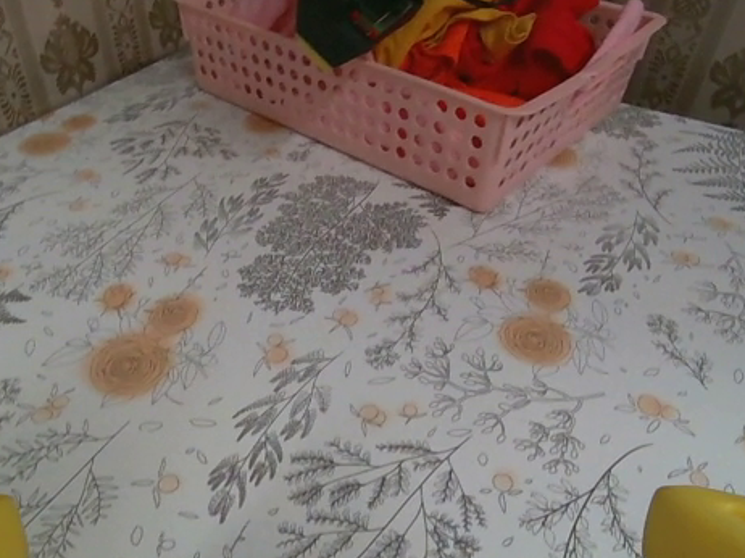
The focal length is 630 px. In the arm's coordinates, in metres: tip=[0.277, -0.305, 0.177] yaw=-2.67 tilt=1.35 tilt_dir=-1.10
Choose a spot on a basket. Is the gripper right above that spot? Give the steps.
Basket: pixel (413, 120)
Where the gripper would land: below the picture
Error right in the picture ~ 0.060 m
Error up in the picture ~ 0.357 m
Picture right, in the arm's axes = (cos(yaw), sin(yaw)) = (cos(-2.67), sin(-2.67)) = (-0.891, -0.454)
Picture up, in the arm's axes = (-sin(yaw), cos(yaw)) = (0.454, -0.891)
Move = error right * picture right + error up * picture up = 0.060 * (-0.891, -0.454) + 0.357 * (0.454, -0.891) = (0.109, -0.345) m
New position = tip + move = (0.277, -0.305) + (0.109, -0.345) = (0.386, -0.650) m
Distance to move = sqrt(0.109**2 + (-0.345)**2) = 0.362 m
Lined up (within 0.02 m)? 0.362 >= 0.02, so no
